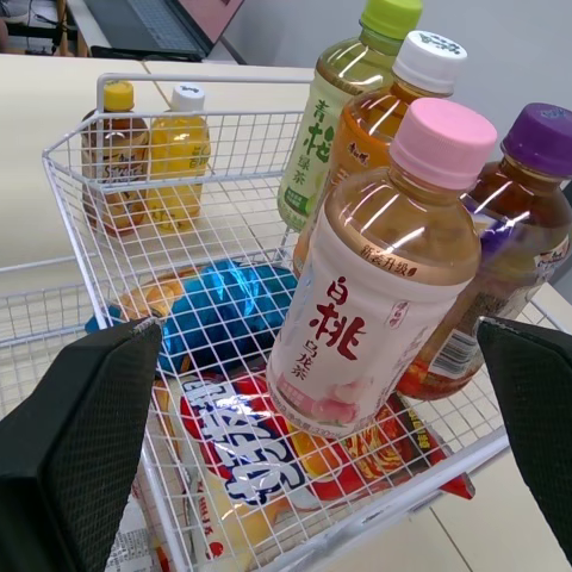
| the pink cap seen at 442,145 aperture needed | 3.2 centimeters |
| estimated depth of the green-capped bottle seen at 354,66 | 28.2 centimeters |
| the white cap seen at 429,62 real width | 3.1 centimeters |
